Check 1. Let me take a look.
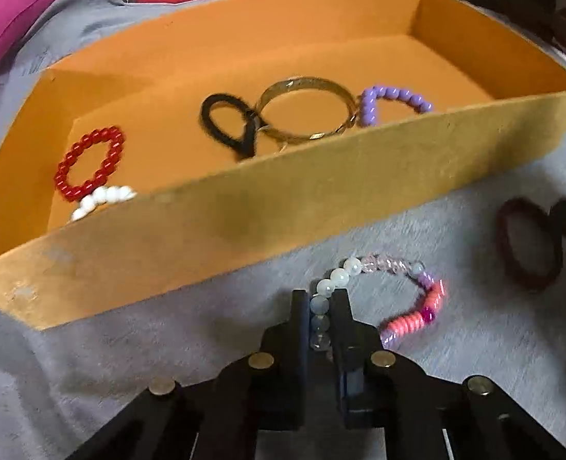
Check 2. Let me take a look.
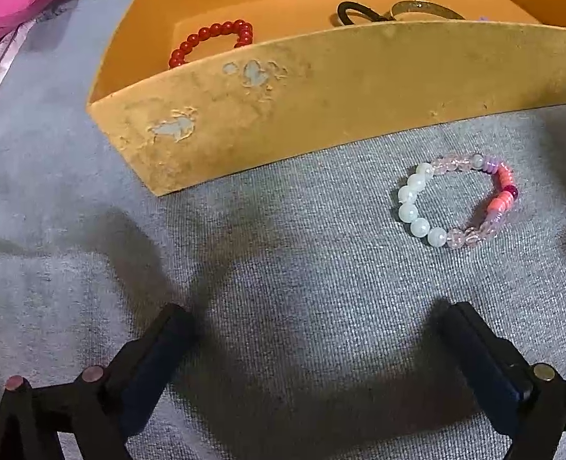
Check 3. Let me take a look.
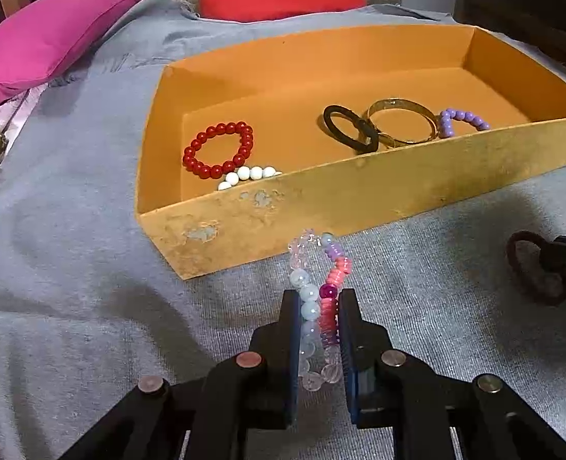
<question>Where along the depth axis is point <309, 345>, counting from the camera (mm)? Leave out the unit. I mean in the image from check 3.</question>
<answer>114</answer>
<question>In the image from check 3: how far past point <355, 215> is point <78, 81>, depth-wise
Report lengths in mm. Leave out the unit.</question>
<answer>224</answer>
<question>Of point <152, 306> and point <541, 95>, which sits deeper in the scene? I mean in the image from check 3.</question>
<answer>point <541, 95></answer>
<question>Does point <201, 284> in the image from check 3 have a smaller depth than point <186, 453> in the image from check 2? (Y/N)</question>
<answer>N.</answer>
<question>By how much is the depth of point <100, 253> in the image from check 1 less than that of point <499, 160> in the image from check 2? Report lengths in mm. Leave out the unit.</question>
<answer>21</answer>
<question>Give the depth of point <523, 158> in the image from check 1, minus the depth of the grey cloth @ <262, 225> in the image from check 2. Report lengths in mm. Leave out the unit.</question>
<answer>23</answer>
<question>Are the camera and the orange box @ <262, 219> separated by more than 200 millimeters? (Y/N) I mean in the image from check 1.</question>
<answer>N.</answer>
